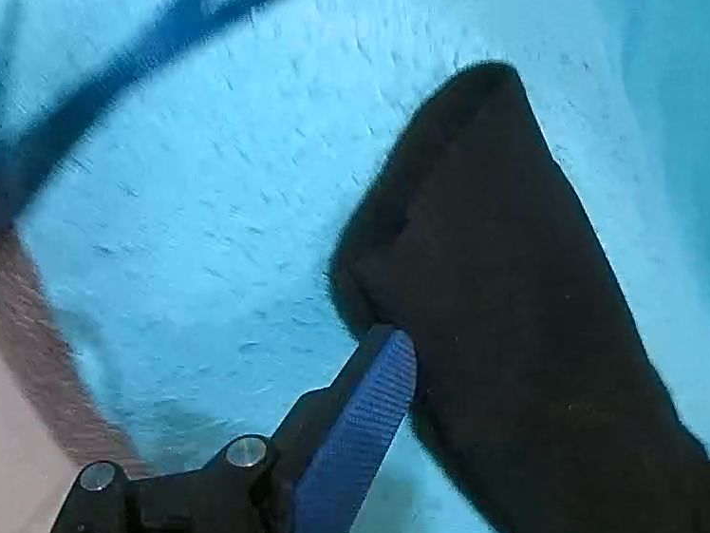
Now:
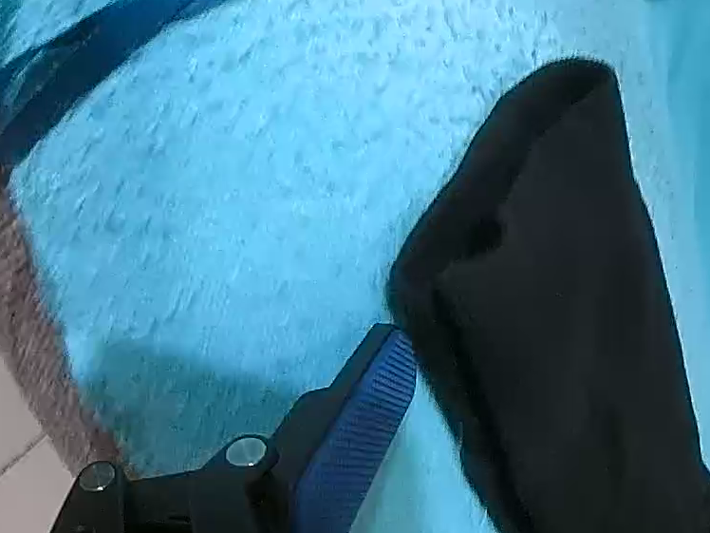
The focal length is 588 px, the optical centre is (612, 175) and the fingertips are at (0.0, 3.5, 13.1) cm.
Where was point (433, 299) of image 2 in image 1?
[358, 284]
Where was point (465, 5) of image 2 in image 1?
[379, 30]
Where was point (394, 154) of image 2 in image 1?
[320, 168]
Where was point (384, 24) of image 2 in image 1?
[301, 60]
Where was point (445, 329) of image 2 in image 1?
[373, 311]
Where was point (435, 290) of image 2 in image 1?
[358, 276]
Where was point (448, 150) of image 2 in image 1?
[370, 159]
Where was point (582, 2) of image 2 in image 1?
[510, 6]
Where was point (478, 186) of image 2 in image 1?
[401, 186]
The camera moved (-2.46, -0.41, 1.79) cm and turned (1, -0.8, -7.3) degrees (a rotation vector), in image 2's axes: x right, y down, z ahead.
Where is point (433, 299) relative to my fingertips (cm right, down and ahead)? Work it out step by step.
Match in image 1: (358, 284)
Lens distortion: too large to triangulate
Estimated depth ~ 11.6 cm
Right of the camera ~ -3.7 cm
Down from the camera ~ 2.6 cm
From the fingertips = (right, down, depth) - fingertips = (-3.7, 2.6, 11.6) - (0.0, 3.5, 13.1) = (-3.7, -0.9, -1.5) cm
Between the fingers? maybe
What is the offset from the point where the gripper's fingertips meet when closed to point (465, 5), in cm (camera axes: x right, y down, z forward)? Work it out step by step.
Match in image 1: (379, 30)
Lens distortion: too large to triangulate
Estimated depth ~ 16.6 cm
Right of the camera ~ -4.4 cm
Down from the camera ~ -5.1 cm
From the fingertips = (right, down, depth) - fingertips = (-4.4, -5.1, 16.6) - (0.0, 3.5, 13.1) = (-4.4, -8.6, 3.5) cm
Between the fingers? no
